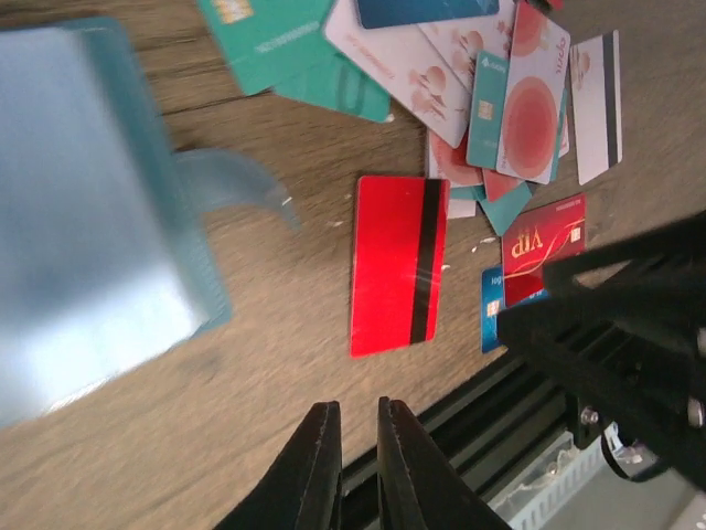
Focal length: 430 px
Would a coin placed midway between the VIP card near (541, 248) and the red card near (397, 266) be on the right of the red card near (397, 266) in the photo?
yes
To grab the VIP card near (541, 248), should the operator jog the gripper to the right or left, as seen in the camera image?
right
To pass between the red card near (397, 266) and the white card near (596, 105) without going around either, which side of the white card near (596, 105) should the fingers skim past, right or left?
left
If the photo is trimmed a little at a time from the top, which of the white card near (596, 105) or the red card near (397, 266) gets cut off first?
the white card
